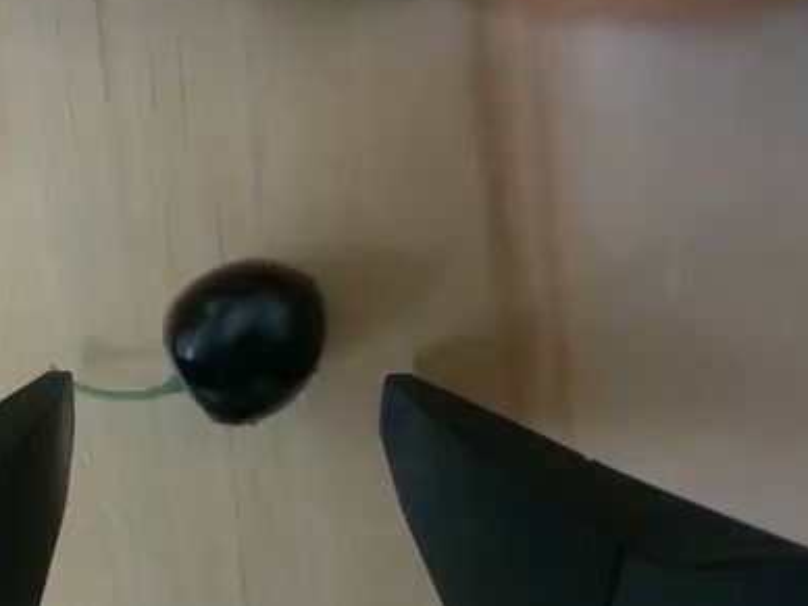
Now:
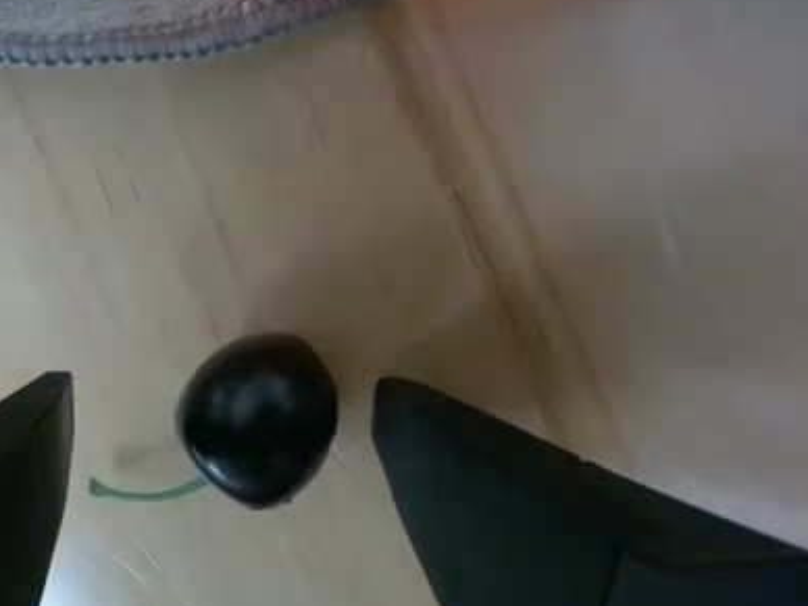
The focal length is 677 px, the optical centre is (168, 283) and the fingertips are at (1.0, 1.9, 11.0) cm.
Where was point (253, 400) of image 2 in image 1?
[246, 321]
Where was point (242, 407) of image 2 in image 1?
[234, 325]
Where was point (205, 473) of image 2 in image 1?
[182, 381]
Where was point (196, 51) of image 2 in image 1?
out of view
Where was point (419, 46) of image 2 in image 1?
[505, 25]
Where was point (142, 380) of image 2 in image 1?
[132, 280]
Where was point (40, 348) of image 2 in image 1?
[36, 232]
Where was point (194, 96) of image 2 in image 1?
[276, 13]
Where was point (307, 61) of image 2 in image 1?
[398, 8]
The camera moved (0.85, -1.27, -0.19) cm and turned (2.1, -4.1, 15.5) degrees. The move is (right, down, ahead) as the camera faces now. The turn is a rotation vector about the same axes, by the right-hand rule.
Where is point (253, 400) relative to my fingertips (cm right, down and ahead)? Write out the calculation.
Match in image 1: (246, 321)
Lens distortion: small
Corrected for the turn = (246, 321) rotated by (-2.1, 4.1, -15.5) degrees = (306, 317)
Shift in y = 317 - 400 = -83 px
Pixels from centre = 317 - 283 = 34 px
Depth = (focal length * move down - pixels from centre * move ahead) / shift = (677 * (-1.27) - 34 * (-0.19)) / (-83) = (-859.79 - (-6.46)) / (-83) = -853.33 / (-83) = 10.3 cm
Right of the camera = (x - centre x) * depth / focal length = (253 - 168) * 10.3 / 677 = 1.3 cm
Down from the camera = (y - centre y) * depth / focal length = (400 - 283) * 10.3 / 677 = 1.8 cm
From the fingertips = (right, down, depth) - fingertips = (1.3, 1.8, 10.3) - (1.0, 1.9, 11.0) = (0.3, -0.1, -0.7) cm
If I closed now, would that point be between the fingertips? yes
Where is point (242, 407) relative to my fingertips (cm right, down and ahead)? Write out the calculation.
Match in image 1: (234, 325)
Lens distortion: small
Corrected for the turn = (234, 325) rotated by (-2.1, 4.1, -15.5) degrees = (295, 324)
Shift in y = 324 - 407 = -83 px
Pixels from centre = 324 - 283 = 41 px
Depth = (focal length * move down - pixels from centre * move ahead) / shift = (677 * (-1.27) - 41 * (-0.19)) / (-83) = (-859.79 - (-7.79)) / (-83) = -852 / (-83) = 10.3 cm
Right of the camera = (x - centre x) * depth / focal length = (242 - 168) * 10.3 / 677 = 1.1 cm
Down from the camera = (y - centre y) * depth / focal length = (407 - 283) * 10.3 / 677 = 1.9 cm
From the fingertips = (right, down, depth) - fingertips = (1.1, 1.9, 10.3) - (1.0, 1.9, 11.0) = (0.1, 0.0, -0.7) cm
If I closed now, would that point be between the fingertips? yes
